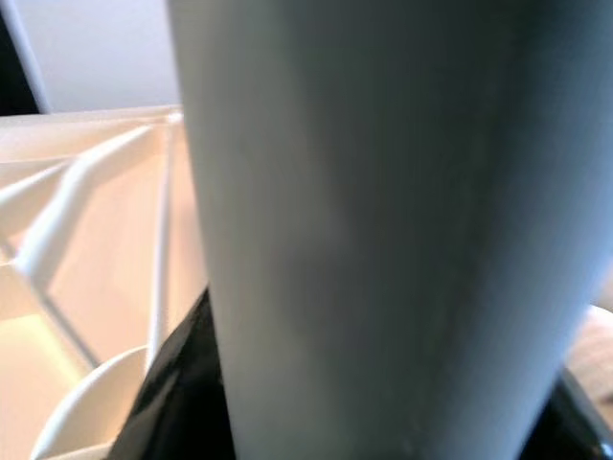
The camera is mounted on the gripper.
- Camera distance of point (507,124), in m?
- 0.042 metres
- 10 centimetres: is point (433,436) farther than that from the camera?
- Nope
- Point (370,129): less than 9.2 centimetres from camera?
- Yep
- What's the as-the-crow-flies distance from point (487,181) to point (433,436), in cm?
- 3.9 centimetres
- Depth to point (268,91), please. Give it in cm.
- 4.4 centimetres
